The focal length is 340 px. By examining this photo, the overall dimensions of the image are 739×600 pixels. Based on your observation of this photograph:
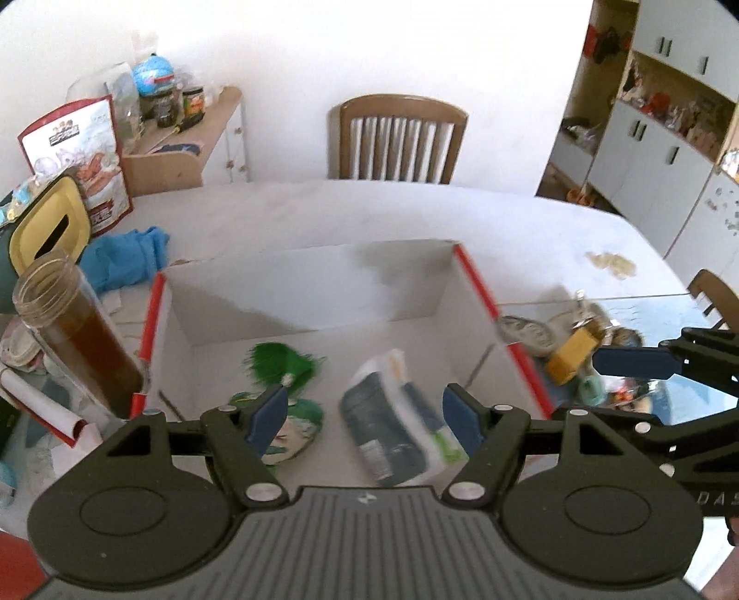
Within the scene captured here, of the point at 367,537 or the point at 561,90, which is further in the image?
the point at 561,90

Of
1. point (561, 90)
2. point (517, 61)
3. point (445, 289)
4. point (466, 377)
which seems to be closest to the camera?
point (466, 377)

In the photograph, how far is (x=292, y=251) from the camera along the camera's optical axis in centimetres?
28.9

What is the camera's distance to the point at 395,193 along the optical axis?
57.9 cm

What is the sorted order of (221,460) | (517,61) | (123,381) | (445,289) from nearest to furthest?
(221,460) → (123,381) → (445,289) → (517,61)

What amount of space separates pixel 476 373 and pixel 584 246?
1.412ft

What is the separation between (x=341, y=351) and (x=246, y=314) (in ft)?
0.34

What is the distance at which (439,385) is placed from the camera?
1.100 ft

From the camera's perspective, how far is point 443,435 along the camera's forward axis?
0.782 ft

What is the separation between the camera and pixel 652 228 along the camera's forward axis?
5.606 ft

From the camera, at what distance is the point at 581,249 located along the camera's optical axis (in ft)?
1.78

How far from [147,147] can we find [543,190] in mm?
2675

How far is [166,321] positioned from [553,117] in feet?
5.05

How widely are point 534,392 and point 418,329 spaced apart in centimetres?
17.3

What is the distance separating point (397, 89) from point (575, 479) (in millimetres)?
1248

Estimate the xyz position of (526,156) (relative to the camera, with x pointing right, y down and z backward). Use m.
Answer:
(0.696, -0.654, -1.286)

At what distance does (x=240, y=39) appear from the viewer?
792 millimetres

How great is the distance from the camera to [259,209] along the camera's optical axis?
515 mm

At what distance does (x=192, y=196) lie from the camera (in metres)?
0.54

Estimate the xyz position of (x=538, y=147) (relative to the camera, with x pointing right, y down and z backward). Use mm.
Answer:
(753, -694, -1257)

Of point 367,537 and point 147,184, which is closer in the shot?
point 367,537

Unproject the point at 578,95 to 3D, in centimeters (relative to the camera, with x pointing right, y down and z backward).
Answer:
(192.5, -191.5, -224.2)

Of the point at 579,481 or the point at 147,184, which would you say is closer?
the point at 579,481
